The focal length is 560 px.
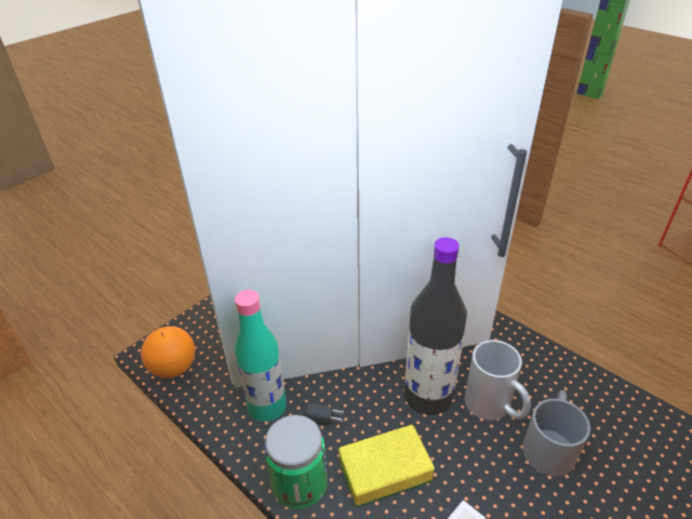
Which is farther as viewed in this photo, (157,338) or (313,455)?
(157,338)

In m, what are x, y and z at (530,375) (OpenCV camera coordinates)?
(0.297, 0.187, 0.898)

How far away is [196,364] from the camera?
36.62 inches

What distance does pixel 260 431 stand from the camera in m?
0.830

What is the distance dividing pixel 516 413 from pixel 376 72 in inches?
20.32

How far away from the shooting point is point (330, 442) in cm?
81.4

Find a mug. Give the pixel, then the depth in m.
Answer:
(495,389), 0.790 m

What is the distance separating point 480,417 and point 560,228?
1.829 metres

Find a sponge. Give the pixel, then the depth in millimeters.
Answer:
[385,465], 747 millimeters

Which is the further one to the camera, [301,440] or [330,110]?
[301,440]

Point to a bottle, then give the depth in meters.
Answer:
[436, 335], 0.732 meters

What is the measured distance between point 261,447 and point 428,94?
0.538 metres

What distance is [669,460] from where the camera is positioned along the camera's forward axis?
0.782 metres

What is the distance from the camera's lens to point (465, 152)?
69.5 centimetres

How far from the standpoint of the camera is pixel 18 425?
1755 millimetres

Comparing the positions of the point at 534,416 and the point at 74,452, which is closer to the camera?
the point at 534,416

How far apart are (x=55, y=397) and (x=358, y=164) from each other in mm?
1613

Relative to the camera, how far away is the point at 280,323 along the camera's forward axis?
2.699 feet

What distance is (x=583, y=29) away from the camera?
192.3 centimetres

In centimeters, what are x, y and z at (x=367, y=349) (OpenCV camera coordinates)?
(3.4, 14.4, 89.2)
